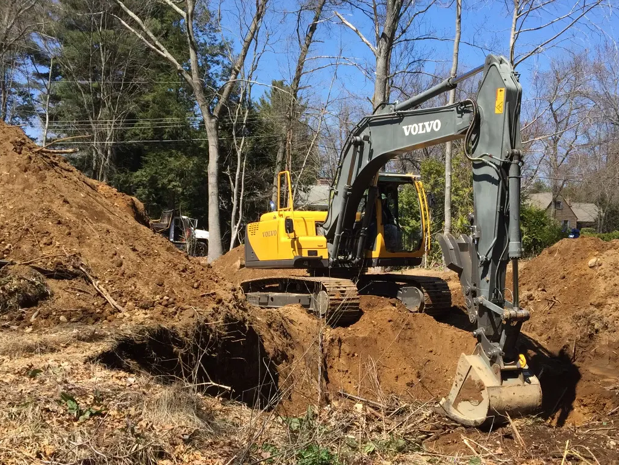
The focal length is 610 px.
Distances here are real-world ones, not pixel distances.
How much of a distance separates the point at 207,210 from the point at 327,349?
25946mm

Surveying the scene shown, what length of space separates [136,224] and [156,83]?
25.7 metres

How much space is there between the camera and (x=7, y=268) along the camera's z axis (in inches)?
255

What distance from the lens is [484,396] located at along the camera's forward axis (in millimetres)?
5915

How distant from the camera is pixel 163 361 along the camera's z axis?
6263mm

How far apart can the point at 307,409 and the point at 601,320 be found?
478 centimetres

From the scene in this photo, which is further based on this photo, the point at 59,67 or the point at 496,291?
the point at 59,67

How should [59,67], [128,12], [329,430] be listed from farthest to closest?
[59,67] > [128,12] > [329,430]

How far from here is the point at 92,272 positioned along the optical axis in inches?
275

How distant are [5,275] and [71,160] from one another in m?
28.7

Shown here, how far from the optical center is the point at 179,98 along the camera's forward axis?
109 ft

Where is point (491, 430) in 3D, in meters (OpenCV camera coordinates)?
(1.80, 1.94, 5.95)

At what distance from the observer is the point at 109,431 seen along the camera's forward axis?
4264 millimetres

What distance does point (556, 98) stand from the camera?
25.6 metres

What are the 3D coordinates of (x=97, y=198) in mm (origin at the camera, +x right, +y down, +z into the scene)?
(-2986, -475, 8765)

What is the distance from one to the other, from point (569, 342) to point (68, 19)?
1262 inches

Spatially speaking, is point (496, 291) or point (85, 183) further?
point (85, 183)

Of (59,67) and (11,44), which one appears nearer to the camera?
(11,44)

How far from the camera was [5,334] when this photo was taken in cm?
577

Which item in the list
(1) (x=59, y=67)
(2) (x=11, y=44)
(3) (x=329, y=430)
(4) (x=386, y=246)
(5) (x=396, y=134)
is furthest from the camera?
(1) (x=59, y=67)

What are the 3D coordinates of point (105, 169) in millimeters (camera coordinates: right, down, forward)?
(-10467, -3263, 31989)

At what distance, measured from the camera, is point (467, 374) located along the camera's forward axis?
20.2 feet

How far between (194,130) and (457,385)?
28675 mm
